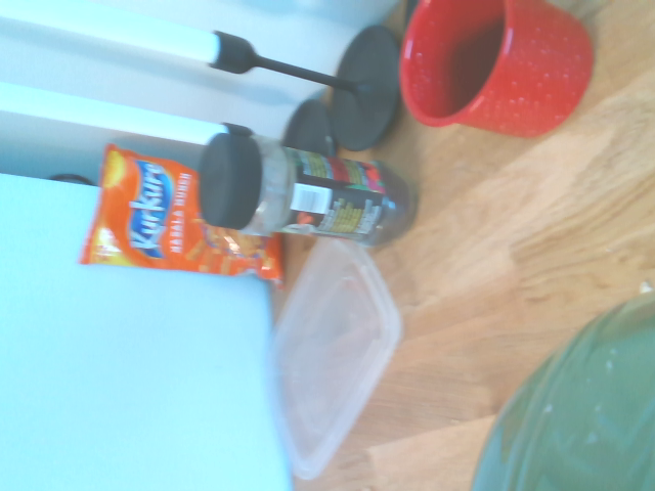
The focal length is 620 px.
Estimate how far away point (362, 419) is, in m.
0.53
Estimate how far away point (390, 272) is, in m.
0.52
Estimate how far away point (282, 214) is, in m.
0.44
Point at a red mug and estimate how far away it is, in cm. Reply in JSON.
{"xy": [465, 74], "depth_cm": 42.0}
